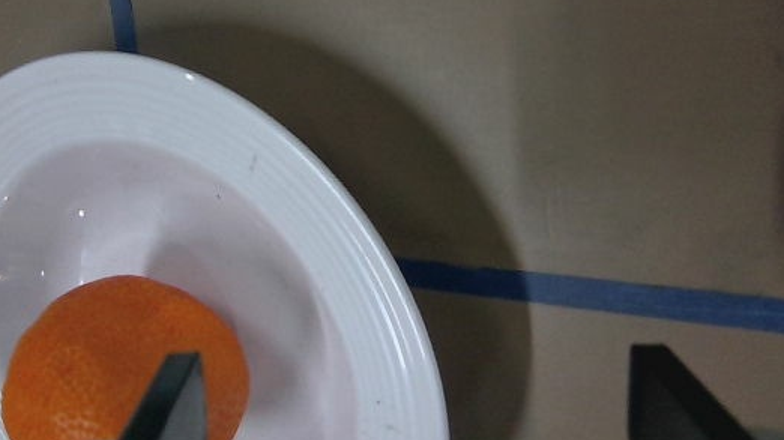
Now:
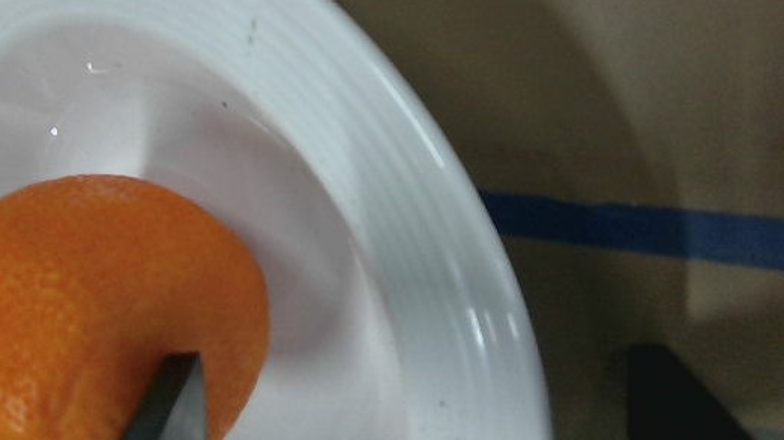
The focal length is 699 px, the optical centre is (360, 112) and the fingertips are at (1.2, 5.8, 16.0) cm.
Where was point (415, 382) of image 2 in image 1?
[360, 390]
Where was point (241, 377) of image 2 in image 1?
[229, 420]
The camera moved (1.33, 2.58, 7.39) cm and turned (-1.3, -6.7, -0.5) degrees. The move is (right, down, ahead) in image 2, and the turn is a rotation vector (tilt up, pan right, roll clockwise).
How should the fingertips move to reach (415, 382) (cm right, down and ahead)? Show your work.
Match in image 1: (360, 390)
Lens distortion: small
Without the rotation = (360, 390) rotated by (1.3, 6.7, 0.5) degrees = (439, 374)
Parallax in x = 439 - 415 = 24 px
Pixels from centre = 439 - 360 = 79 px
Depth = (focal length * move right - pixels from centre * move ahead) / parallax = (699 * 1.33 - 79 * 7.39) / 24 = (929.67 - 583.81) / 24 = 345.86 / 24 = 14.4 cm
Right of the camera = (x - centre x) * depth / focal length = (415 - 360) * 14.4 / 699 = 1.1 cm
Down from the camera = (y - centre y) * depth / focal length = (382 - 112) * 14.4 / 699 = 5.6 cm
From the fingertips = (right, down, depth) - fingertips = (1.1, 5.6, 14.4) - (1.2, 5.8, 16.0) = (-0.1, -0.2, -1.6) cm
Between the fingers? yes
